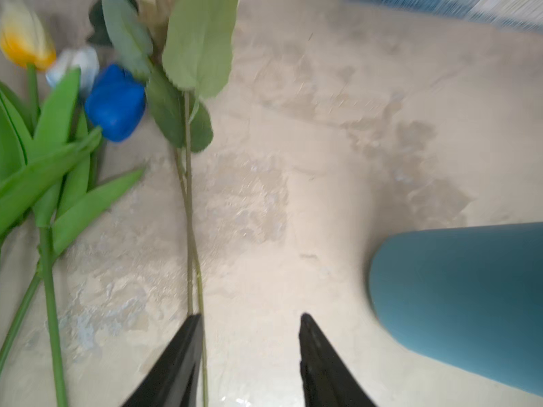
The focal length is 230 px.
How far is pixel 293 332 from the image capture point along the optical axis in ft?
0.661

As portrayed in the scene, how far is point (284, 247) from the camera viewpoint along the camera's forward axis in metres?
0.216

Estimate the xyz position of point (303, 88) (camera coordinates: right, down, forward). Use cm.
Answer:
(3.5, -12.5, 26.5)

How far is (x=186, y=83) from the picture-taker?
0.160m

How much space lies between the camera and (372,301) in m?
0.220

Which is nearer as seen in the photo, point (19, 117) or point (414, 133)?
point (19, 117)

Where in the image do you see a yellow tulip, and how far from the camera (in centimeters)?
(24, 45), 14.8 centimeters

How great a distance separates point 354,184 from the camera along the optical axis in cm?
25.4

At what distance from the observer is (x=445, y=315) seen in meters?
0.162

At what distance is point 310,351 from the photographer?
0.083 metres

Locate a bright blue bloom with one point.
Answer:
[114, 102]

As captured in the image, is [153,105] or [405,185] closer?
[153,105]

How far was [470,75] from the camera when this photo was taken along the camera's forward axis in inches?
13.93

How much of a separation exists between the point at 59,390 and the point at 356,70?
399 millimetres

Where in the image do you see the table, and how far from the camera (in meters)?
(288, 212), 0.225 meters

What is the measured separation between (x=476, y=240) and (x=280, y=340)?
0.155m

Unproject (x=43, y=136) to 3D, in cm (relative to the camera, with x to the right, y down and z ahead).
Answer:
(-16.5, -4.5, 14.7)

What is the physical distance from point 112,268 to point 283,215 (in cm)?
15.1

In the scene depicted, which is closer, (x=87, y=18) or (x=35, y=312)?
(x=35, y=312)

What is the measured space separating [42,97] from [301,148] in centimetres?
24.4
